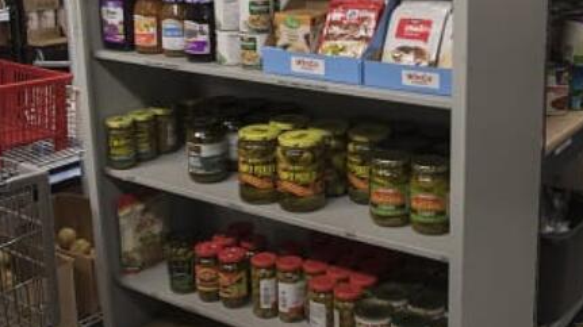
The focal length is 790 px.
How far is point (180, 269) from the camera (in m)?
1.973
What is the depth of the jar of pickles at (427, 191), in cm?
155.2
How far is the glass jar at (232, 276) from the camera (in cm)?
187.8
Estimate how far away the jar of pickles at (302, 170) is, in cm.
170.3
